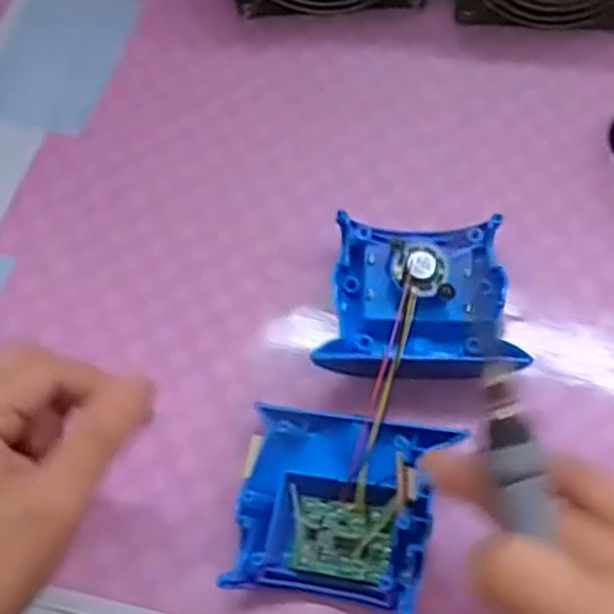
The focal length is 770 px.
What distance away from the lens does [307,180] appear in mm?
433

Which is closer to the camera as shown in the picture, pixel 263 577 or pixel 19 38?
pixel 263 577

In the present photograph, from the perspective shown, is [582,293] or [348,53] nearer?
[582,293]

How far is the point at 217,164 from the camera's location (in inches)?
17.43

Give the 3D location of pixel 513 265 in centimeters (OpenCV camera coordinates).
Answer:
(10.7, -2.2, 38.7)

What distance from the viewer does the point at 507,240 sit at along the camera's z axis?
39.4cm

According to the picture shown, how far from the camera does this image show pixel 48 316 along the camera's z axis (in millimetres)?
410

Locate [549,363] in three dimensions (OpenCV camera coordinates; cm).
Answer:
(11.8, 2.7, 36.3)

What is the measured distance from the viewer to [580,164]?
41.1cm

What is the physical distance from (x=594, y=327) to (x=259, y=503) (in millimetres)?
183

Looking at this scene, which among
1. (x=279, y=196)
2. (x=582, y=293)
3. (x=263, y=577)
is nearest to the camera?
(x=263, y=577)

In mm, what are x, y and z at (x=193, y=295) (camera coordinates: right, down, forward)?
(-58, -6, 407)

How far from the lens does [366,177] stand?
43.1 cm

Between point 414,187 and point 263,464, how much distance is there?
0.178m

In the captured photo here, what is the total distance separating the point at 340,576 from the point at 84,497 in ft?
0.361

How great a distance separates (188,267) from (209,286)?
16mm

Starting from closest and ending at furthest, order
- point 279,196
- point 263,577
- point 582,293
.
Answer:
1. point 263,577
2. point 582,293
3. point 279,196

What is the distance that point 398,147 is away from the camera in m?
0.435

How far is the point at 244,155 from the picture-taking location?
0.443 metres

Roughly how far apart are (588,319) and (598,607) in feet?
0.603

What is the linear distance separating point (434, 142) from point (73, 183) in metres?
0.204

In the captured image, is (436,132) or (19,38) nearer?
(436,132)

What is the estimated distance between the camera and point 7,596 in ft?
0.882
